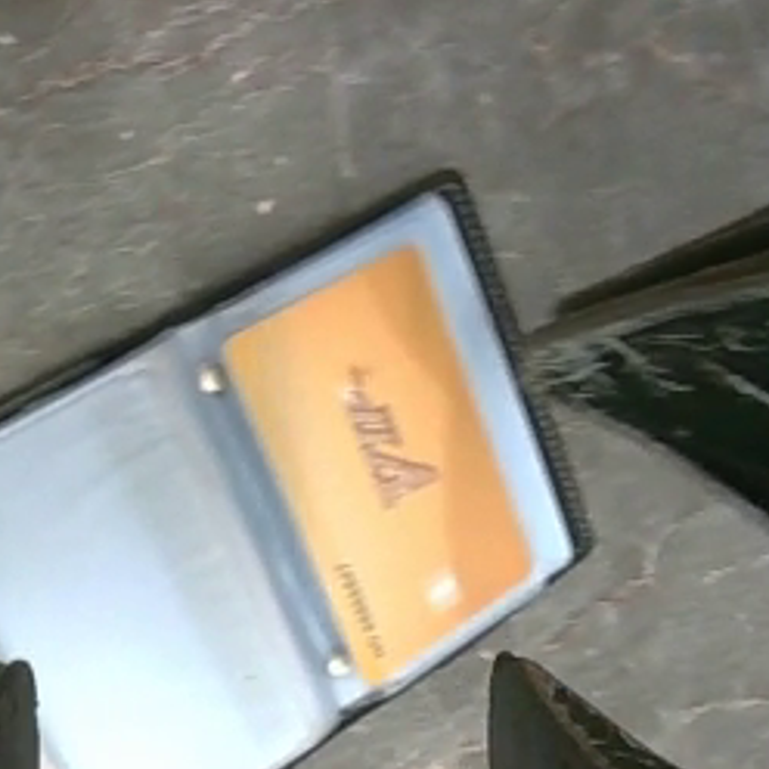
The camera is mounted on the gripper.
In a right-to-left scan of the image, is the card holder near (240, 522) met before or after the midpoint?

After.

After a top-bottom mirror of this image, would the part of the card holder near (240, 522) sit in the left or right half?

Left.

